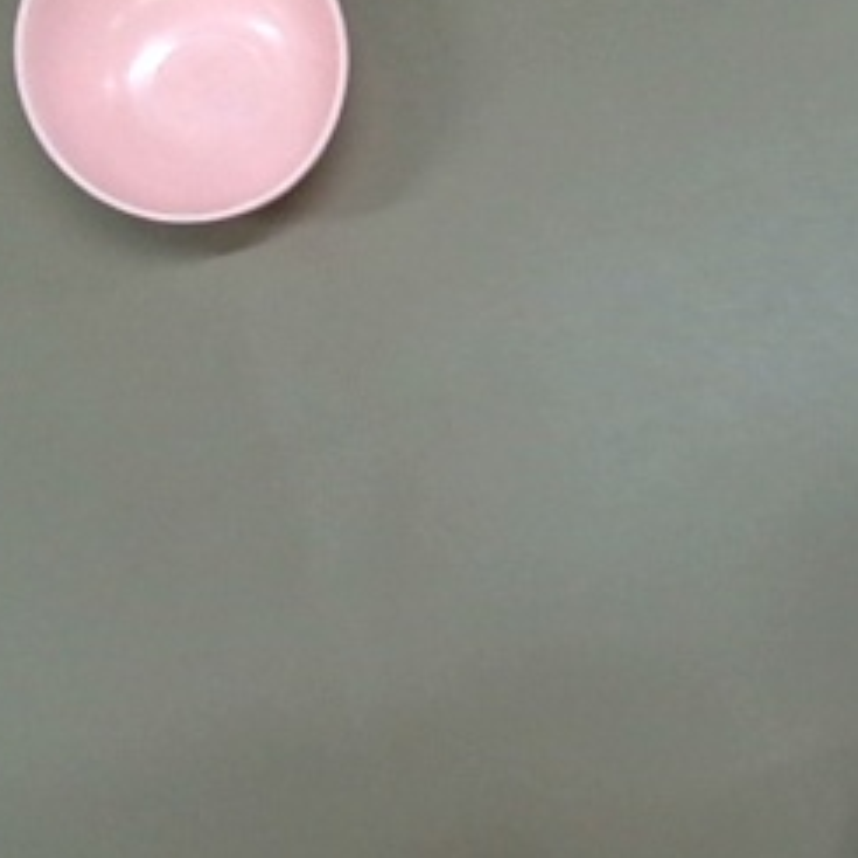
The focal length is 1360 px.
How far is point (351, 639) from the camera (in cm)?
62.6
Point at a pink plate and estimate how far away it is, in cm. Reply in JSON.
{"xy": [180, 33], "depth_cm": 59.0}
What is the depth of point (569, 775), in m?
0.632
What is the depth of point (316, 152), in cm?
57.6
